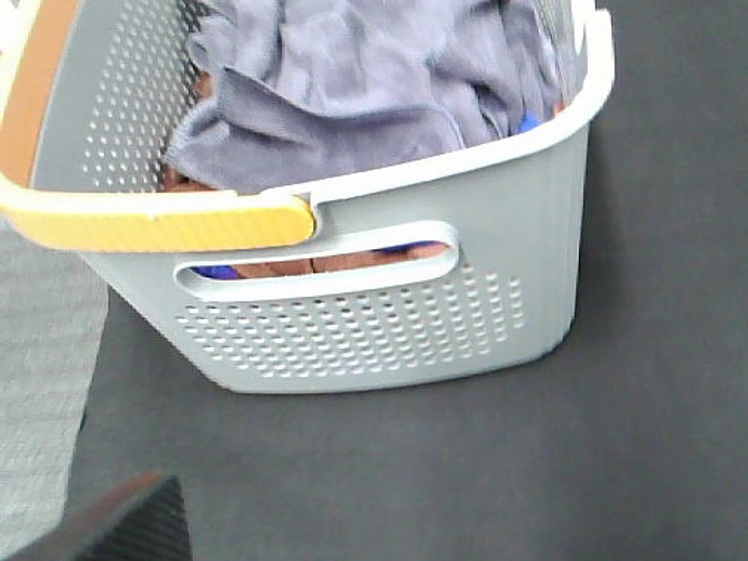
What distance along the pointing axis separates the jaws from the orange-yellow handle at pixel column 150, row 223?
Around 17.0cm forward.
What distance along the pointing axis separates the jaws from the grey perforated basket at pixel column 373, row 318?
Around 23.4cm forward.
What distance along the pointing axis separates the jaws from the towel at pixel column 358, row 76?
Around 40.9cm forward.
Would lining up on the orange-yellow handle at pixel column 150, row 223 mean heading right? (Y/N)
N
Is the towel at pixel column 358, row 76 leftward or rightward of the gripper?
For the towel at pixel column 358, row 76, it's left.
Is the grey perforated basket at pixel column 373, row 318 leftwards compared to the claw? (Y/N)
Y
